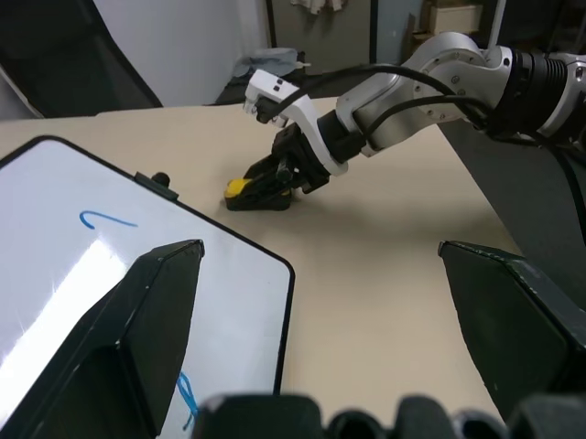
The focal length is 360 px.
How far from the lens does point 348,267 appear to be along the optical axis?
32.5cm

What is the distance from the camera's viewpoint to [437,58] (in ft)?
0.91

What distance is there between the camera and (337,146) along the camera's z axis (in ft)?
1.09

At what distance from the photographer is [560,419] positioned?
0.05 meters

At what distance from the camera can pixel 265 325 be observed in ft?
0.80

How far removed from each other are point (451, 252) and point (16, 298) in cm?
18.6

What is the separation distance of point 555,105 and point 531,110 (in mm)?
17

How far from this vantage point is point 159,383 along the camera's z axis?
70 mm

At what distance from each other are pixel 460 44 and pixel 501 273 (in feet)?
0.86

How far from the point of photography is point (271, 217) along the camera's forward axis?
393 millimetres

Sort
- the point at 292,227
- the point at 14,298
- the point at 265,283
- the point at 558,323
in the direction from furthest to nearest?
1. the point at 292,227
2. the point at 265,283
3. the point at 14,298
4. the point at 558,323

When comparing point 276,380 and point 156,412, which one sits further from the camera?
point 276,380

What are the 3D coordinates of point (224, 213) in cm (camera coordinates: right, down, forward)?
(-7.5, -0.9, 40.0)

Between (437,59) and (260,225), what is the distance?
22.1cm

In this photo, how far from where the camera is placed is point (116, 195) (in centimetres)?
23.7

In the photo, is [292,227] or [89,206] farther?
[292,227]

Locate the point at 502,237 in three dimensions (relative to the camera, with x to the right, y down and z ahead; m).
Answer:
(0.199, 0.015, 0.341)

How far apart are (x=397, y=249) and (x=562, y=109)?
0.17 metres

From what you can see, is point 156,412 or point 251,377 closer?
point 156,412

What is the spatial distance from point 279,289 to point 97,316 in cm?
21.4

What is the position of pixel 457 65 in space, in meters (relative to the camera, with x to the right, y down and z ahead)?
(0.126, -0.121, 0.276)

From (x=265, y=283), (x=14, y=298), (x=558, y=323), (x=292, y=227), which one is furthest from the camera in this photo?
(x=292, y=227)

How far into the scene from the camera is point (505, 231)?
0.35 metres
